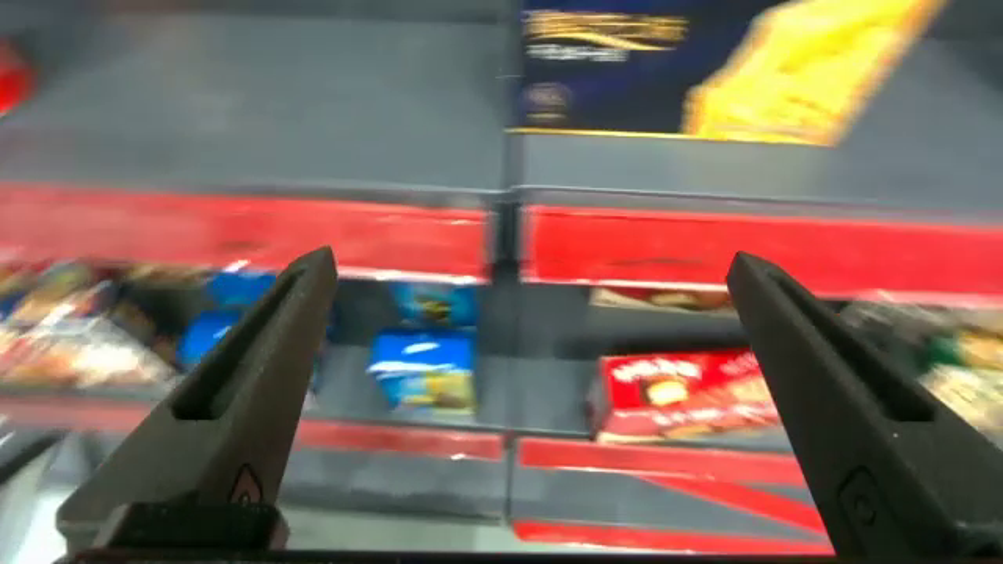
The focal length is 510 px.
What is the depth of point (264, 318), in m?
0.094
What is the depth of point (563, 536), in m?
0.781
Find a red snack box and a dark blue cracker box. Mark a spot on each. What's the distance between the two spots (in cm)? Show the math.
Red snack box: pixel (674, 394), depth ~ 45.7 cm
Dark blue cracker box: pixel (423, 359), depth ~ 46.0 cm
Difference across the image ~ 22.8 cm
Depth difference = 46.0 - 45.7 = 0.3 cm
Straight-line distance = sqrt(difference across the image**2 + depth difference**2) = sqrt(22.8**2 + 0.3**2) = 22.8 cm
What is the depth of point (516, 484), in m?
0.811
